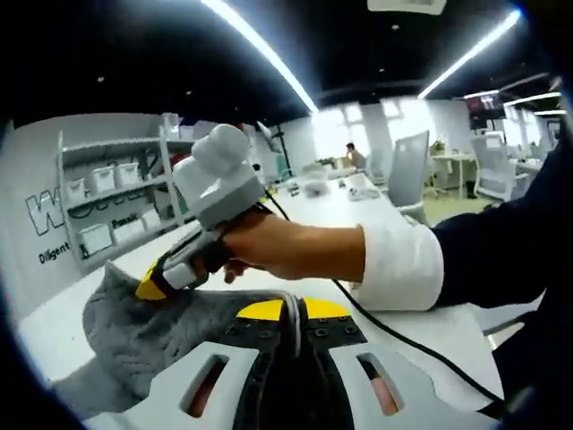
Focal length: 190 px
1. In this picture, how far from the camera is point 215,139? Reply in plain English.
The z-distance from the camera to point 215,139 is 13.0 cm.
2. In this picture, how far from the camera is point 289,208? Reply in plain English.
The z-distance from the camera to point 289,208 is 89.6 cm.
3. In this picture, how far from the camera is point 411,212? Reply in plain English.
The z-distance from the camera to point 411,212 is 72.1 cm.
4. In this picture, how far from the camera is point 429,126? Reply in plain English.
The z-distance from the camera to point 429,126 is 399.0 cm.
